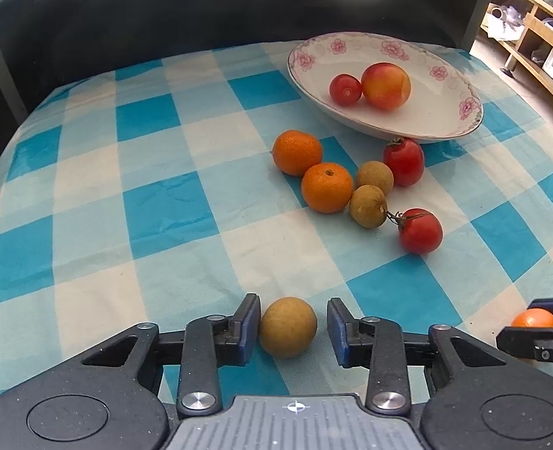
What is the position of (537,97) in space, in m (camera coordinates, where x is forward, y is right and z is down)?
(0.904, 1.042, -0.526)

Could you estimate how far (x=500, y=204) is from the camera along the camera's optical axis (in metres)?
0.216

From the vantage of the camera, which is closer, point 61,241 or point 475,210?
point 61,241

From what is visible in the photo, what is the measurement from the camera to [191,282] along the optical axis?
17.5 centimetres

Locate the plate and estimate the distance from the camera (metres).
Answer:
(464,129), 0.220 metres

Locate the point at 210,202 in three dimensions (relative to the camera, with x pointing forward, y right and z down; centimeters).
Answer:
(20.6, -4.3, -1.4)

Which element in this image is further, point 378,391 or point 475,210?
point 475,210

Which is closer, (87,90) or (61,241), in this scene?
(61,241)

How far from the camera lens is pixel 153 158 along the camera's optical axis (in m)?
0.227

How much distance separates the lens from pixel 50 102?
0.891ft

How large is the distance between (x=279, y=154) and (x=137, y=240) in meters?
0.107

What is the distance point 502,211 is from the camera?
21.2cm

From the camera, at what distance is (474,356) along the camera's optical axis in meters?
0.076

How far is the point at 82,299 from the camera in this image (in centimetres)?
16.1

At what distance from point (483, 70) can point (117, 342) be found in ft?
1.575

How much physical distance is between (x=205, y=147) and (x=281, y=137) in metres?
0.063

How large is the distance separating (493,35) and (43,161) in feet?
4.956

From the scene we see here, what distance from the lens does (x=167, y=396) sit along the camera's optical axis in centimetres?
13.4
